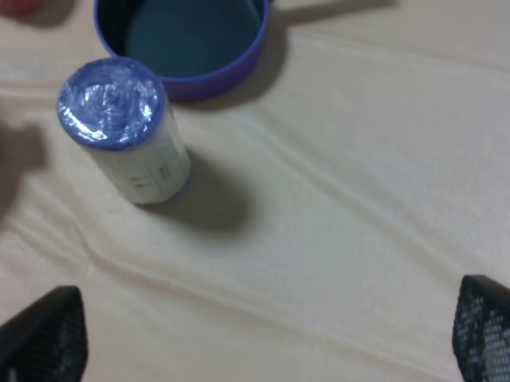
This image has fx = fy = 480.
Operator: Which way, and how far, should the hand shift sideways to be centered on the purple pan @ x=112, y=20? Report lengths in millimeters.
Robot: left: 122
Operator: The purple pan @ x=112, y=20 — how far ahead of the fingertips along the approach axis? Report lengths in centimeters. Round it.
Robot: 34
